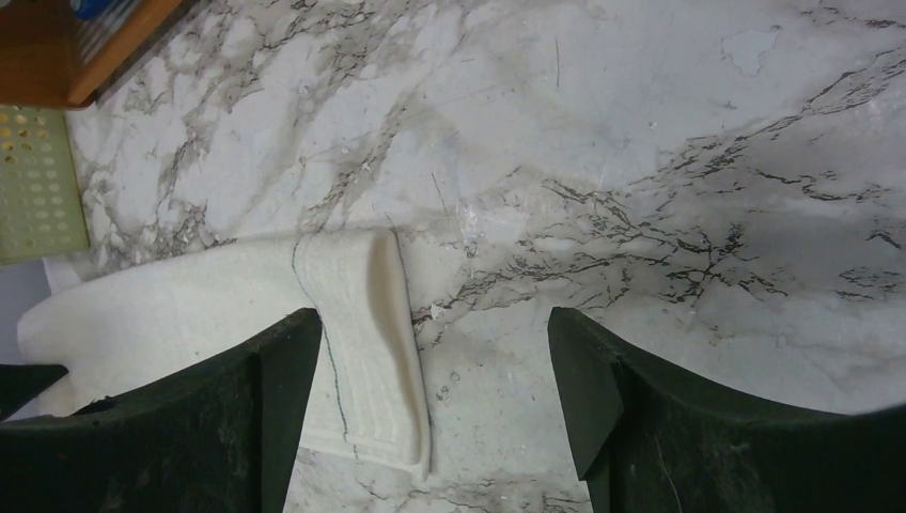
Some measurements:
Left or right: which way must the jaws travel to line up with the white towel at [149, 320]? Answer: left
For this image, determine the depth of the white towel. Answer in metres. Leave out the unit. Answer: 0.453
